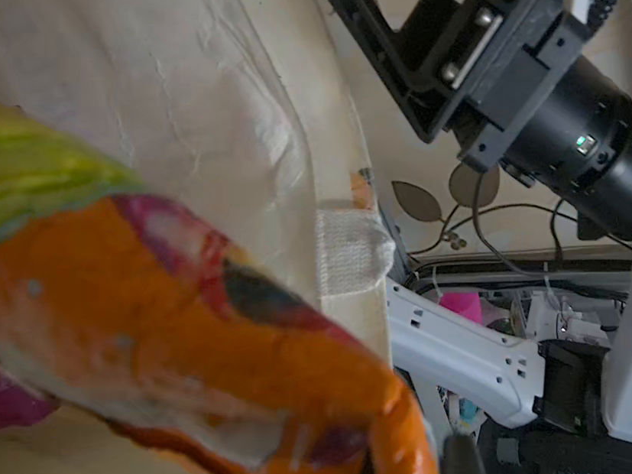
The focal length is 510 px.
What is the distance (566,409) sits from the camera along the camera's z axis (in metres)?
0.418

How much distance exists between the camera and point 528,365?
0.432 meters

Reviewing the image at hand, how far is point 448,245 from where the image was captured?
78.0 centimetres

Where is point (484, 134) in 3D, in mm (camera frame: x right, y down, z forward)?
(62, -35, 178)

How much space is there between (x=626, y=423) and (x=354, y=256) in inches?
11.21

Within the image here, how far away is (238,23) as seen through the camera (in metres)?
0.223

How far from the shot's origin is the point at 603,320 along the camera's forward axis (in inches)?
27.41

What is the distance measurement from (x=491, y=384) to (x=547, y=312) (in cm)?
36.2

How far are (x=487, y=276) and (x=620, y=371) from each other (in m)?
0.390

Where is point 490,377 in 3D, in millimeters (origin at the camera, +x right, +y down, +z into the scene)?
(148, 109, 421)

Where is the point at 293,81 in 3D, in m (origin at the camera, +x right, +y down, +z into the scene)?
(-0.009, -0.067, 0.237)

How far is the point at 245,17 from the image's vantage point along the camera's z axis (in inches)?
8.71

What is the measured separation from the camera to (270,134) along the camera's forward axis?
25.3 cm

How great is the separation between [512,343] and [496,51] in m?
0.336

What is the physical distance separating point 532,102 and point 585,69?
0.047 m

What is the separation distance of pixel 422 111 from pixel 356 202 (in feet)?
0.292

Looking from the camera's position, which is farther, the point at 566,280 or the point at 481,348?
the point at 566,280

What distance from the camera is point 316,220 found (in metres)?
0.260

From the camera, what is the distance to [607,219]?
0.221 metres
